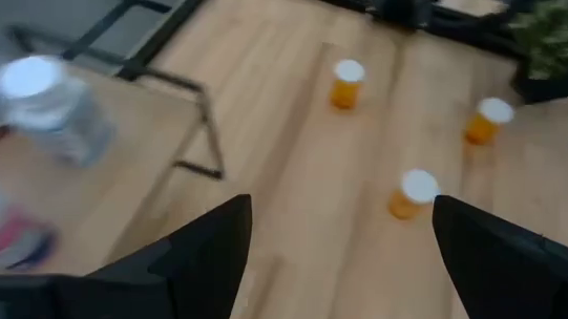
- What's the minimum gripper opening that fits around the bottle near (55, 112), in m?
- 0.054 meters
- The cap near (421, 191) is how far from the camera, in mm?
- 408 millimeters
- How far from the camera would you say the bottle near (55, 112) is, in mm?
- 239 millimeters
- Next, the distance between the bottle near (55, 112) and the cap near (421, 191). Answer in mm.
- 362 millimeters
